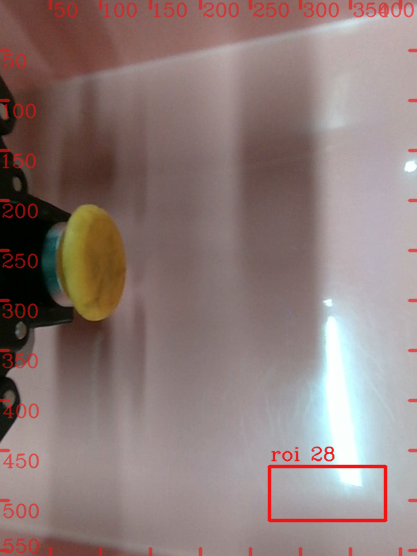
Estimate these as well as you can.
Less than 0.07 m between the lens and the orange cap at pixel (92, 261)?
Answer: No.
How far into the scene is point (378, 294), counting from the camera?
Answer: Around 0.148 m.
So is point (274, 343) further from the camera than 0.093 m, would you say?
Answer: Yes.
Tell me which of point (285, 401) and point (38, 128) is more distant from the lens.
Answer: Point (38, 128).
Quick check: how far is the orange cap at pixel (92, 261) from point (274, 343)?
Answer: Around 0.076 m.
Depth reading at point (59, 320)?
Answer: Around 0.145 m.
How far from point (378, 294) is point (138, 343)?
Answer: Around 0.099 m.
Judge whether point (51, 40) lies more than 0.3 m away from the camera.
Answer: No.
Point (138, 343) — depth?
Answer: Around 0.172 m.
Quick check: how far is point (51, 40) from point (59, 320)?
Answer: Around 0.133 m.
